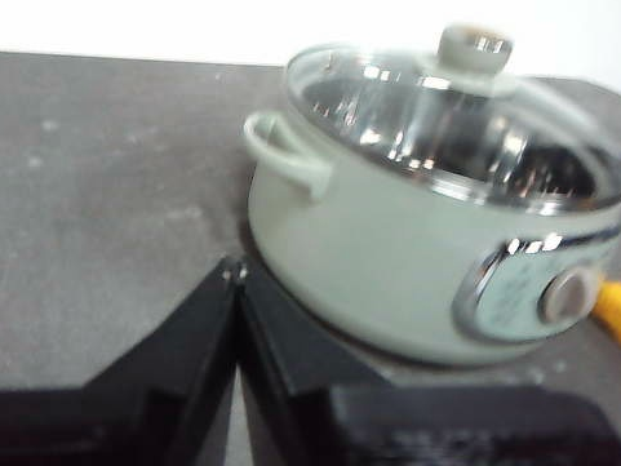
[request] Width of the pot at 437,200 please. (Unit: meters) Answer in JSON.
[reply] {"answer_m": 0.251}
